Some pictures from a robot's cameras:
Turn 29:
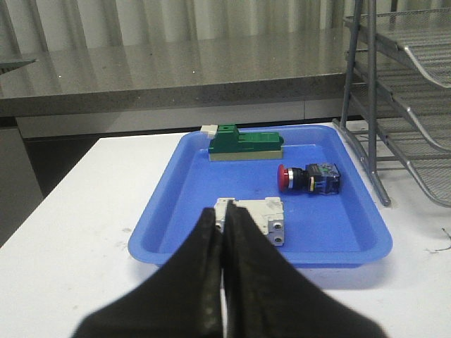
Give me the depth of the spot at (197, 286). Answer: 2.8 in
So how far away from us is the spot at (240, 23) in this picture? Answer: 48.0 in
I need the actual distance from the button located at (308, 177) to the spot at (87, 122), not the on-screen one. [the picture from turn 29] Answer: 18.9 in
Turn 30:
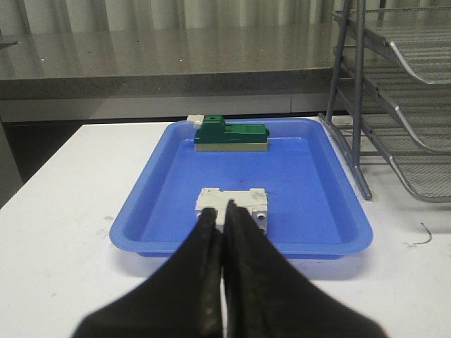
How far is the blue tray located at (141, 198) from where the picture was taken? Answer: 16.1 in
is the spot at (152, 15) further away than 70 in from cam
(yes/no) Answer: no
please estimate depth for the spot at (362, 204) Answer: 16.7 in
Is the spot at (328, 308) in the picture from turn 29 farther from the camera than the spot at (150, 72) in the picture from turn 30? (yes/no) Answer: no
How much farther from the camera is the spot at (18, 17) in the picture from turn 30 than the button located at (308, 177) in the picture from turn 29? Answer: 31.7 in
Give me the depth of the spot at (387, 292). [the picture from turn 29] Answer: 12.3 in
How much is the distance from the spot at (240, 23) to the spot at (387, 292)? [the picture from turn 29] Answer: 42.6 in
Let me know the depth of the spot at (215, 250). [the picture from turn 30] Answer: 3.9 in
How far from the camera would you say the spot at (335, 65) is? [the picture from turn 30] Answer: 21.7 in
